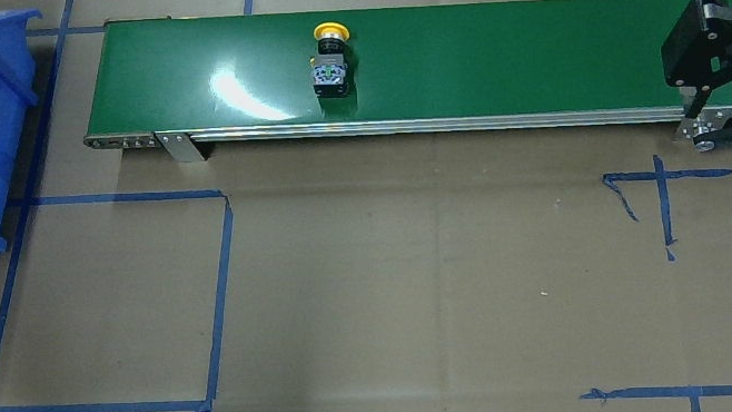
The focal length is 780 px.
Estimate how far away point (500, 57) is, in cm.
87.1
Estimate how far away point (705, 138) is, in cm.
86.4
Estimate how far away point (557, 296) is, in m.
0.83
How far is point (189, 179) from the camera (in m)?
0.91
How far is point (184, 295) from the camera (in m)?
0.85
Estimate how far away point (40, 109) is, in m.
0.95
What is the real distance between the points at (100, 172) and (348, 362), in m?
0.38
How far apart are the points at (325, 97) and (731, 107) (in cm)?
44.1
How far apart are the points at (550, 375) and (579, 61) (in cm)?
34.3
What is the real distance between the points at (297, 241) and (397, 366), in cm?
18.3
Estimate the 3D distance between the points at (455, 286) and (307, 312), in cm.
16.1
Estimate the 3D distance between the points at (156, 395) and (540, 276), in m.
0.42
